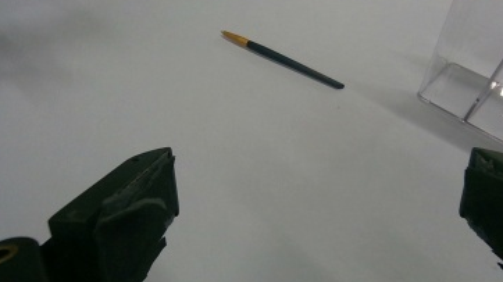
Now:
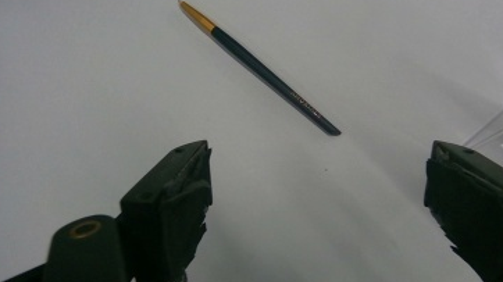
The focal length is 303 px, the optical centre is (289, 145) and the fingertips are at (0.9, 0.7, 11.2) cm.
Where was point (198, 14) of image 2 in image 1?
[235, 36]
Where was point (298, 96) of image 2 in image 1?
[312, 69]
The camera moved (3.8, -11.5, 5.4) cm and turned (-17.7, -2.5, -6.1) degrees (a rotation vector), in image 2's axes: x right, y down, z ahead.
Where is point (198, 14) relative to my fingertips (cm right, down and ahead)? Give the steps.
Match in image 1: (235, 36)
Lens distortion: small
With the camera's turn undone = (235, 36) rotated by (17.7, 2.5, 6.1) degrees = (259, -92)
Disparity in y = -92 - 14 = -106 px
Pixels from centre = -92 - 145 = -237 px
Depth = (focal length * move down - pixels from centre * move ahead) / disparity = (303 * (-11.5) - (-237) * 5.4) / (-106) = (-3484.5 - (-1279.8)) / (-106) = -2204.7 / (-106) = 20.8 cm
Right of the camera = (x - centre x) * depth / focal length = (198 - 289) * 20.8 / 303 = -6.2 cm
Down from the camera = (y - centre y) * depth / focal length = (14 - 145) * 20.8 / 303 = -9.0 cm
Offset = (right, down, depth) - fingertips = (-6.2, -9.0, 20.8) - (0.9, 0.7, 11.2) = (-7.1, -9.7, 9.6) cm
Between the fingers? no
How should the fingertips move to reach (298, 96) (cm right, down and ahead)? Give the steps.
Match in image 1: (312, 69)
Lens distortion: small
With the camera's turn undone = (312, 69) rotated by (17.7, 2.5, 6.1) degrees = (344, -39)
Disparity in y = -39 - 96 = -135 px
Pixels from centre = -39 - 145 = -184 px
Depth = (focal length * move down - pixels from centre * move ahead) / disparity = (303 * (-11.5) - (-184) * 5.4) / (-135) = (-3484.5 - (-993.6)) / (-135) = -2490.9 / (-135) = 18.5 cm
Right of the camera = (x - centre x) * depth / focal length = (298 - 289) * 18.5 / 303 = 0.5 cm
Down from the camera = (y - centre y) * depth / focal length = (96 - 145) * 18.5 / 303 = -3.0 cm
Offset = (right, down, depth) - fingertips = (0.5, -3.0, 18.5) - (0.9, 0.7, 11.2) = (-0.4, -3.7, 7.3) cm
Between the fingers? no
